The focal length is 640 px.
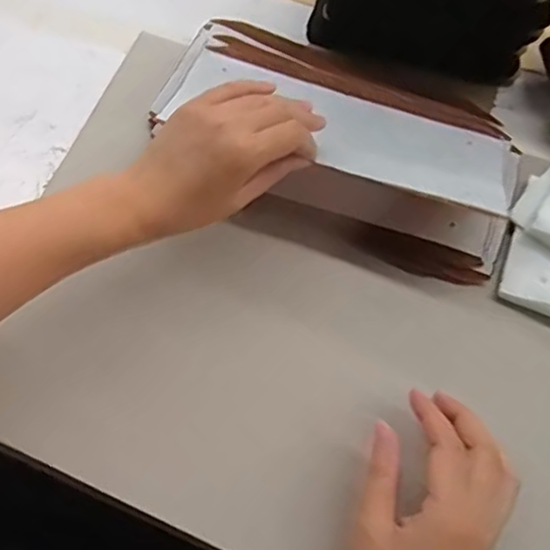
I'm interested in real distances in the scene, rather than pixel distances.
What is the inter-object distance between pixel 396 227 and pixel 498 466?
0.176 meters

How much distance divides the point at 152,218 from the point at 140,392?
158 millimetres

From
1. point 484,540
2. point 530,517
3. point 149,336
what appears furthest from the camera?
point 149,336

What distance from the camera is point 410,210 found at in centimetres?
49.9

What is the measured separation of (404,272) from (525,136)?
167 mm

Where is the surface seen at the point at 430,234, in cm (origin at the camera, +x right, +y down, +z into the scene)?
(11.2, -3.4, 50.2)

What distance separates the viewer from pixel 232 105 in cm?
41.7

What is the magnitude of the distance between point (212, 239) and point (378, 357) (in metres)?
0.153

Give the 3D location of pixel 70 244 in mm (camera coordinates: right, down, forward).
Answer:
(-129, -20, 385)

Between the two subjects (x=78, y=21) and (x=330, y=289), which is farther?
(x=78, y=21)

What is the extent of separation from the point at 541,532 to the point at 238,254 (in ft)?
0.866

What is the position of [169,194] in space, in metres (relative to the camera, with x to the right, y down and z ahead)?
(-0.069, -0.053, 0.399)

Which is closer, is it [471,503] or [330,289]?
[471,503]

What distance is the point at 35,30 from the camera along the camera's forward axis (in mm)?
555

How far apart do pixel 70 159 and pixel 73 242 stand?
0.145m

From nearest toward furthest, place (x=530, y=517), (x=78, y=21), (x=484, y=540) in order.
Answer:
(x=484, y=540)
(x=530, y=517)
(x=78, y=21)

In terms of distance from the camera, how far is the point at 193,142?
396mm

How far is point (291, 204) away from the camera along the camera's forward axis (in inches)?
19.85

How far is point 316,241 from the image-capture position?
0.513 m

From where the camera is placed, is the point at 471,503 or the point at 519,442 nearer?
the point at 471,503

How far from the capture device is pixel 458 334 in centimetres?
50.0

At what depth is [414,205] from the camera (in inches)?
19.57

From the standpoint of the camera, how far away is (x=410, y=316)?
507 mm
